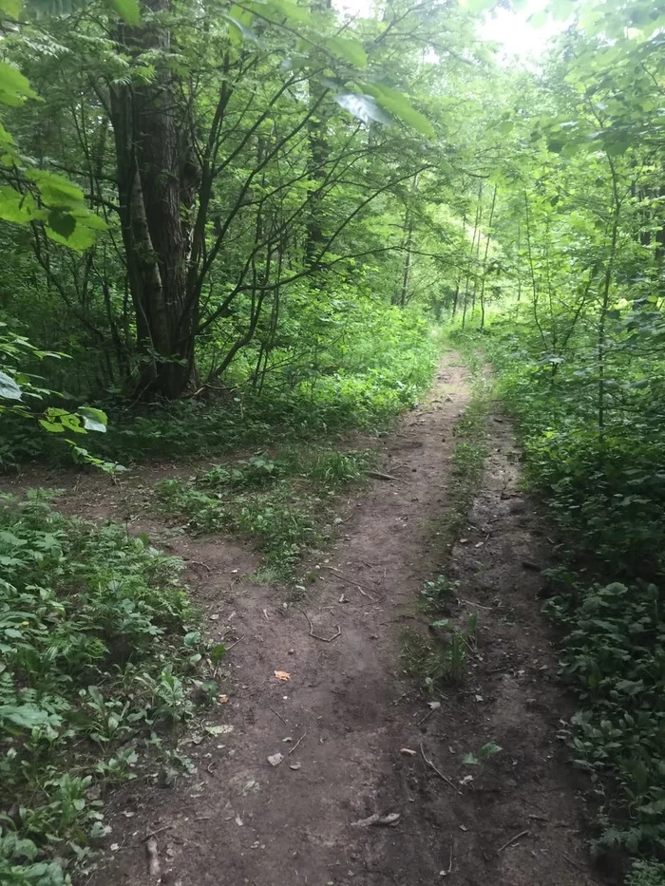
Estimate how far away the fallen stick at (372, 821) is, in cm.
269.7
